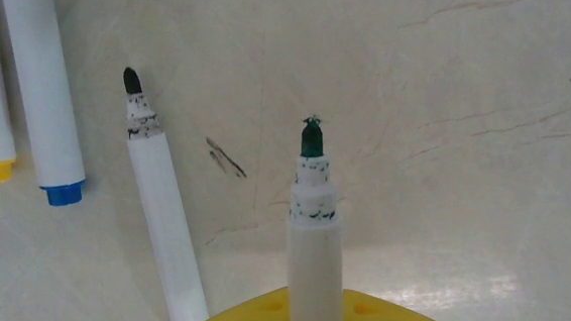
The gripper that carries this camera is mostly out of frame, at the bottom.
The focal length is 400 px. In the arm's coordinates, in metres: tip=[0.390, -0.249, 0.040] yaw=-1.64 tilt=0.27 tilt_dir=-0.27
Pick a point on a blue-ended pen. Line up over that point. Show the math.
Blue-ended pen: at (45, 69)
Where the gripper would land: (320, 310)
Gap right in the picture: about -0.064 m
Gap up in the picture: about 0.058 m
Picture right, in the arm's axes = (cos(yaw), sin(yaw)) = (cos(-1.64), sin(-1.64)) = (-0.069, -0.998)
Picture up, in the arm's axes = (-sin(yaw), cos(yaw)) = (0.998, -0.069)
Move = gap right * picture right + gap up * picture up = -0.064 * (-0.069, -0.998) + 0.058 * (0.998, -0.069) = (0.062, 0.060) m
Target = tip + move = (0.390, -0.249) + (0.062, 0.060) = (0.452, -0.189) m
Distance to move = sqrt(0.062^2 + 0.060^2) = 0.086 m
Already lined up (within 0.02 m)? 0.086 >= 0.02, so no
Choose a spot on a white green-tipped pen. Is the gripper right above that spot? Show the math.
White green-tipped pen: at (314, 250)
Where the gripper would land: (320, 310)
Gap right in the picture: about -0.002 m
Gap up in the picture: about 0.028 m
Picture right, in the arm's axes = (cos(yaw), sin(yaw)) = (cos(-1.64), sin(-1.64)) = (-0.069, -0.998)
Picture up, in the arm's axes = (-sin(yaw), cos(yaw)) = (0.998, -0.069)
Move = gap right * picture right + gap up * picture up = -0.002 * (-0.069, -0.998) + 0.028 * (0.998, -0.069) = (0.028, 0.000) m
Target = tip + move = (0.390, -0.249) + (0.028, 0.000) = (0.418, -0.249) m
Distance to move = sqrt(0.028^2 + 0.000^2) = 0.028 m
Lined up (within 0.02 m)? 0.028 >= 0.02, so no
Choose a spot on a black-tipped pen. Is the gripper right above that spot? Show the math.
Black-tipped pen: at (161, 210)
Where the gripper would land: (320, 310)
Gap right in the picture: about -0.039 m
Gap up in the picture: about 0.021 m
Picture right, in the arm's axes = (cos(yaw), sin(yaw)) = (cos(-1.64), sin(-1.64)) = (-0.069, -0.998)
Picture up, in the arm's axes = (-sin(yaw), cos(yaw)) = (0.998, -0.069)
Move = gap right * picture right + gap up * picture up = -0.039 * (-0.069, -0.998) + 0.021 * (0.998, -0.069) = (0.024, 0.037) m
Target = tip + move = (0.390, -0.249) + (0.024, 0.037) = (0.414, -0.212) m
Distance to move = sqrt(0.024^2 + 0.037^2) = 0.044 m
Lined up (within 0.02 m)? 0.044 >= 0.02, so no
